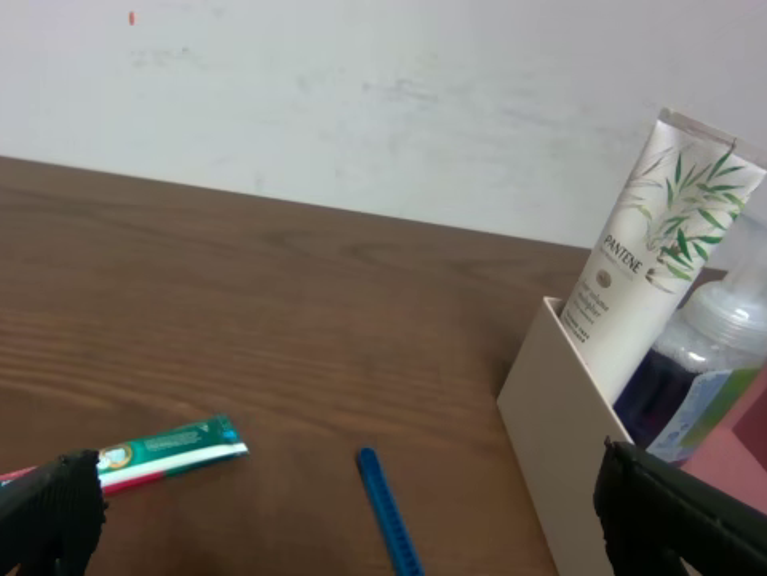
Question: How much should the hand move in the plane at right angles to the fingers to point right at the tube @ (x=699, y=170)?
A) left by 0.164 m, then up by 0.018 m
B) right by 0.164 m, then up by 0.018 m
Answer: B)

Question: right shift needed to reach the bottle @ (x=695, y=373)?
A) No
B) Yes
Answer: B)

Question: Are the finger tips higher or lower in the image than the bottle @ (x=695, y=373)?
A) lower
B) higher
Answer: A)

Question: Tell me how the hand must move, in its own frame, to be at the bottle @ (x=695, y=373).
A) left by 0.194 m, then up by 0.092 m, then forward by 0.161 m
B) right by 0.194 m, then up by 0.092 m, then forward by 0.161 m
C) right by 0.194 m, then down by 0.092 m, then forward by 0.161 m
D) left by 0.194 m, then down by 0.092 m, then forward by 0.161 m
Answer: C)

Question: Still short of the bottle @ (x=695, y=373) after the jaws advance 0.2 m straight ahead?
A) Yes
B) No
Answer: B)

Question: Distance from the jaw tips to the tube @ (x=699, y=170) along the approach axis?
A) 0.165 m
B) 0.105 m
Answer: A)

